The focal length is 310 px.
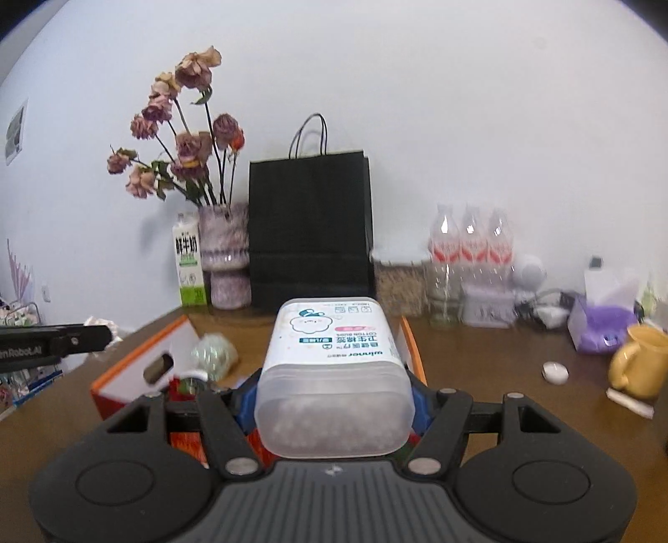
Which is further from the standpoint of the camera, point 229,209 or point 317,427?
point 229,209

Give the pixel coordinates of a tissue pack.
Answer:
(601,330)

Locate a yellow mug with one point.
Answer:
[639, 361]

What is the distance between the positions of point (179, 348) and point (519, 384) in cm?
48.3

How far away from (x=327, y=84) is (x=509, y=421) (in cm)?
76.3

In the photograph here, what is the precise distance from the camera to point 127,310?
0.951 m

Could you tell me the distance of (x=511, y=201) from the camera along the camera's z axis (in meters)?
0.592

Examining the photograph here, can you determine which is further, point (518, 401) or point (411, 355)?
point (411, 355)

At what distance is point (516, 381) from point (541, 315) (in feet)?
0.842

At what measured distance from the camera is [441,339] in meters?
0.515

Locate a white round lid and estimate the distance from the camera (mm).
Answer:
(555,372), 357 mm

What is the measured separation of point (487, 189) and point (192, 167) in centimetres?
62.3

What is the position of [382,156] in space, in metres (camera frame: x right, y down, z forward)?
(0.107, -0.324, 0.632)

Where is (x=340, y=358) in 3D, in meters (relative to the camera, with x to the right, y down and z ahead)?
(0.002, 0.021, 0.115)

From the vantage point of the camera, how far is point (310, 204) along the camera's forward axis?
59.6 centimetres

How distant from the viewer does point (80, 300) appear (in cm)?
102.2

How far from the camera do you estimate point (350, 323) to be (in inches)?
5.51

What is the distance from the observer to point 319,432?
105 mm

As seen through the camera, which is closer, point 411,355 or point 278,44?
point 411,355

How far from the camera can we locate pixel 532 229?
23.51 inches
